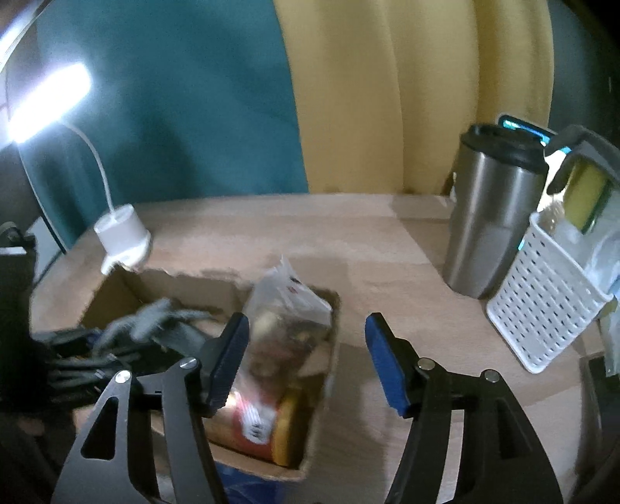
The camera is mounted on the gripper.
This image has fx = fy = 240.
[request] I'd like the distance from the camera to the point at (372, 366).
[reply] about 7.2 inches
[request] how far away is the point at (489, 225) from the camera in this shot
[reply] about 6.1 inches
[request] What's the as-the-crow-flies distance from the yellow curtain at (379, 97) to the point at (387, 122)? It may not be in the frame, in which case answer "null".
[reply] about 1.6 inches
